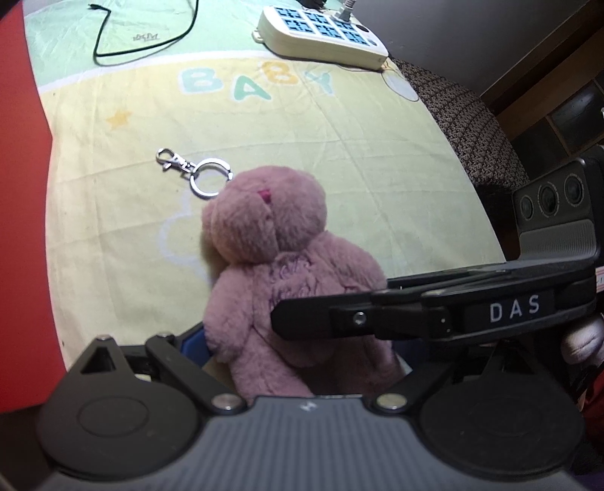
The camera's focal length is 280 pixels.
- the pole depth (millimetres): Not visible.
- 3D distance between point [225, 150] and point [110, 395] (millimetres): 185
- point [455, 198]–the pink plush bear near [279, 264] distance (millimetres): 248
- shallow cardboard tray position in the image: No shallow cardboard tray in view.
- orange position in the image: Not in view.
- point [126, 59] depth (millimetres): 187
